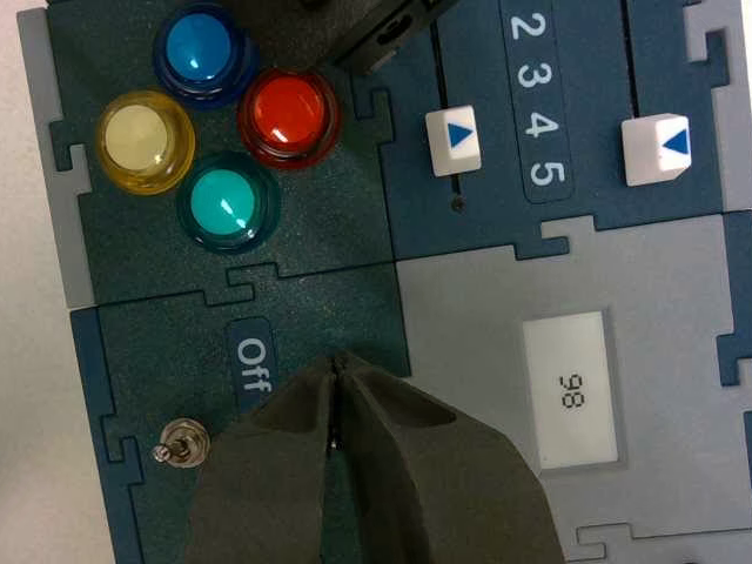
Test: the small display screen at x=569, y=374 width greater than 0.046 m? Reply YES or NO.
NO
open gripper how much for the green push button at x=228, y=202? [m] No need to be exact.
0.03
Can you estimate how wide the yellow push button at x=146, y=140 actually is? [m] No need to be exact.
0.03
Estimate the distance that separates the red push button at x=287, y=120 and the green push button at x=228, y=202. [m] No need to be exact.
0.03
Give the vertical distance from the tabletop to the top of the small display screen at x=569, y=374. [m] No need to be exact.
0.09
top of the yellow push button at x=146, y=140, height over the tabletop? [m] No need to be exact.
0.09
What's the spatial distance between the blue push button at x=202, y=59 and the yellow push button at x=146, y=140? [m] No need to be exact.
0.03
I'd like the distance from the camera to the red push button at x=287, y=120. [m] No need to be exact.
0.15
